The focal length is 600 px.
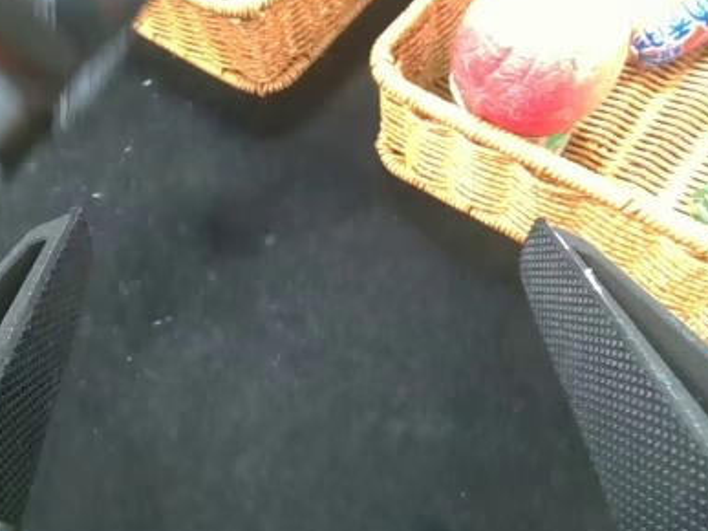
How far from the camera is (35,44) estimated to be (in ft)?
0.660

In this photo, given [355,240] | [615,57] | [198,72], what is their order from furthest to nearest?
[198,72], [355,240], [615,57]

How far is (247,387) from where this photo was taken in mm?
286

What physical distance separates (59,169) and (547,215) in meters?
0.287

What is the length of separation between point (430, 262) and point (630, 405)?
221 mm

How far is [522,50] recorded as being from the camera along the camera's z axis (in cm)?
23.8

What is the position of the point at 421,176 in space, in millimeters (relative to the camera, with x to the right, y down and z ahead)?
(34, -46, 320)

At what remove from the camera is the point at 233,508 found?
0.261 meters

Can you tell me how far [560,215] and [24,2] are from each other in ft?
0.750

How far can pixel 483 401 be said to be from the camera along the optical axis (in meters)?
0.276

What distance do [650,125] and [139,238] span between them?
280mm

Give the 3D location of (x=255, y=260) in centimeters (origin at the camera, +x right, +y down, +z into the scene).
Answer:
(-5.4, -0.2, 31.7)

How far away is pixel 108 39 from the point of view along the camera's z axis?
22.7cm

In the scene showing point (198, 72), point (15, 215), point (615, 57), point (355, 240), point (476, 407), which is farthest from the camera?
point (198, 72)

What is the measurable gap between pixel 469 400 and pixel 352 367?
5.4 cm

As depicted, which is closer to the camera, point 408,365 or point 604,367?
point 604,367

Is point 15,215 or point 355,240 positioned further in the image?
point 15,215

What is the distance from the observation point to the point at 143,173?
35.2 cm

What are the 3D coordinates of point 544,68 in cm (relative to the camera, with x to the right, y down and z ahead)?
(7.1, -7.5, 23.8)

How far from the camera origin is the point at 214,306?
0.307 m

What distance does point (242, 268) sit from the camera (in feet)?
1.037

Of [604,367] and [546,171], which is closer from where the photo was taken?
[604,367]

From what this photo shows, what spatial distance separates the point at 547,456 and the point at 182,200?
229 millimetres
